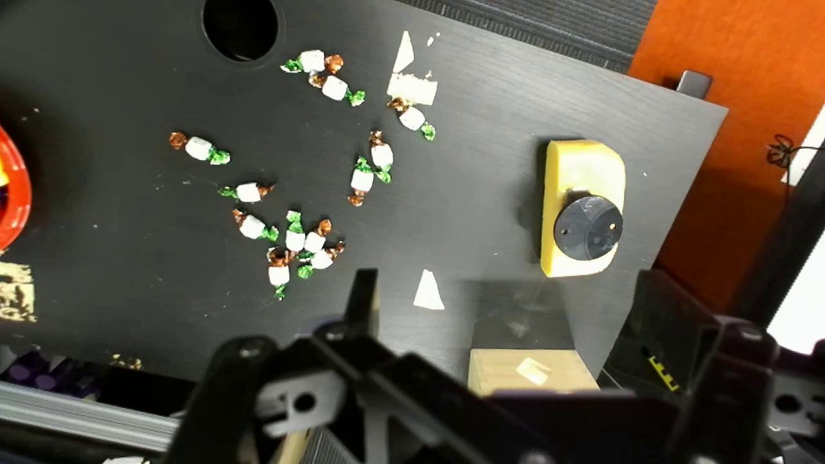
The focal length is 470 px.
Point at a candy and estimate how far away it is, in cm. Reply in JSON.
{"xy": [247, 192], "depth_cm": 51.5}
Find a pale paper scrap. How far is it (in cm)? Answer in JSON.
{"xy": [428, 297], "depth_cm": 59.0}
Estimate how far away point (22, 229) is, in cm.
52.3
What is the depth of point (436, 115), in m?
0.514
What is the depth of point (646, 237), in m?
0.584
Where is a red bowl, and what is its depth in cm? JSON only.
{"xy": [15, 214], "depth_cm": 46.7}
